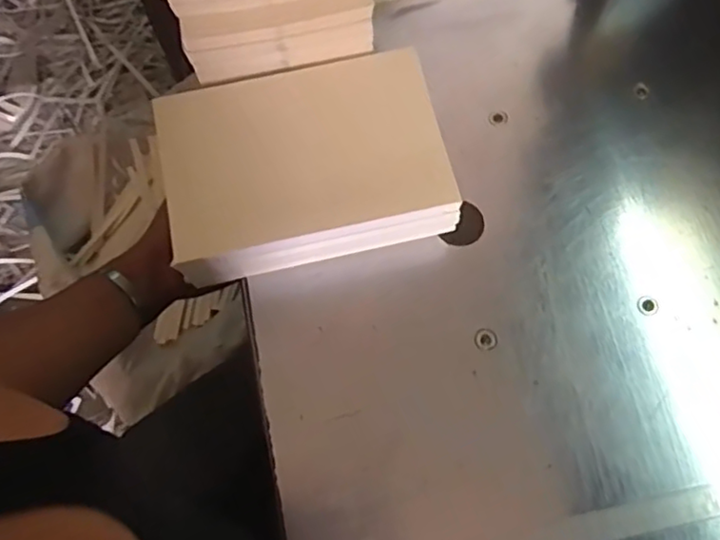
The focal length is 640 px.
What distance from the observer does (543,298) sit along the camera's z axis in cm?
51.9

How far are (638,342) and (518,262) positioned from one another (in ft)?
0.36

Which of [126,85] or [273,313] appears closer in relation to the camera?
[273,313]

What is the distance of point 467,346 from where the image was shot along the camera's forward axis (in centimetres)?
50.7

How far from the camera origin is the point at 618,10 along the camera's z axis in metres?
0.68

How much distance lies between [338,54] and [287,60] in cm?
4.1

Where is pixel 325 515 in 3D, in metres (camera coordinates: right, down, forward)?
(-0.025, 0.178, 0.465)

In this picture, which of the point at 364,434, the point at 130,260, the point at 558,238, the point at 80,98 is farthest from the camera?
the point at 80,98

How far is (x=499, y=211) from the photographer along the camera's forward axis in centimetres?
54.4

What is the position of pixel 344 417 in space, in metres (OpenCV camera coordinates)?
(-0.012, 0.113, 0.491)

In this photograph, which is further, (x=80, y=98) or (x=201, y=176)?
(x=80, y=98)

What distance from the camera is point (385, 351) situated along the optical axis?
50.9cm

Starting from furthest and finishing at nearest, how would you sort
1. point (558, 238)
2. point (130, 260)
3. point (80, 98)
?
point (80, 98)
point (130, 260)
point (558, 238)

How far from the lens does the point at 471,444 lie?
0.48 metres

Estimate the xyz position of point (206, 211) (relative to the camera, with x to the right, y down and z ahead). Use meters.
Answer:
(-0.115, -0.044, 0.484)

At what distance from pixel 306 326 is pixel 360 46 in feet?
0.76

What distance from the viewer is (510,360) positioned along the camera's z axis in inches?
19.79

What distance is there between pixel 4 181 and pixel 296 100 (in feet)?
3.67

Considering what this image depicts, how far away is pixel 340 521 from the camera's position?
46.4 centimetres

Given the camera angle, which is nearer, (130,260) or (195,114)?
(195,114)

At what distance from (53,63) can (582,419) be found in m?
1.43

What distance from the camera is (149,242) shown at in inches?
23.38

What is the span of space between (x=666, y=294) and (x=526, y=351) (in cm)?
12.4
